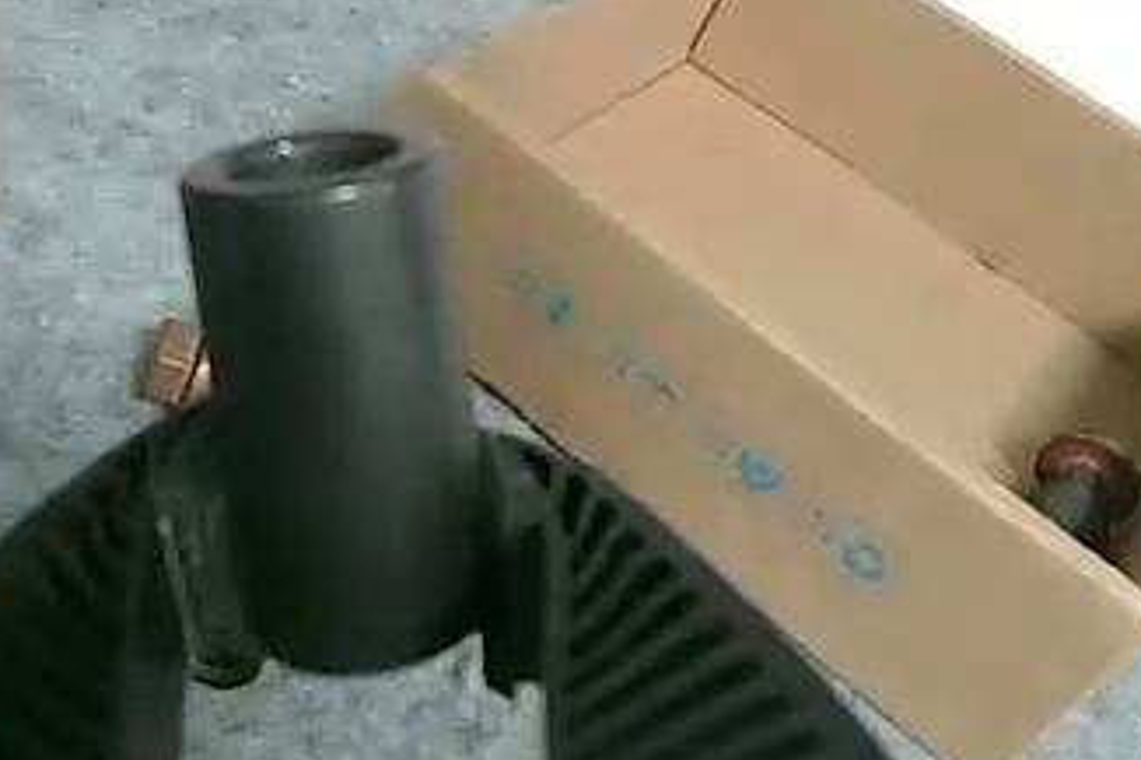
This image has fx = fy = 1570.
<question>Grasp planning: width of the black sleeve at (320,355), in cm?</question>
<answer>1.7 centimetres</answer>
